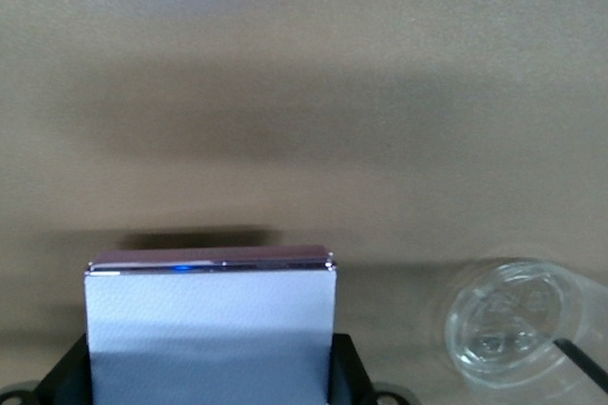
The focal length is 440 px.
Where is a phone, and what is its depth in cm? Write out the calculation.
Location: (209, 340)
Endpoints: (90, 353), (329, 353)
Size in the image = 329 − 90 = 239 px
Real size ≈ 7.0 cm
Distance = focal length × real size / size in the image = 440 × 7.0 / 239 = 12.9 cm
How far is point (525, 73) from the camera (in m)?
0.157
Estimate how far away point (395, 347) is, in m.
0.190
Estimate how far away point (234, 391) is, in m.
0.131
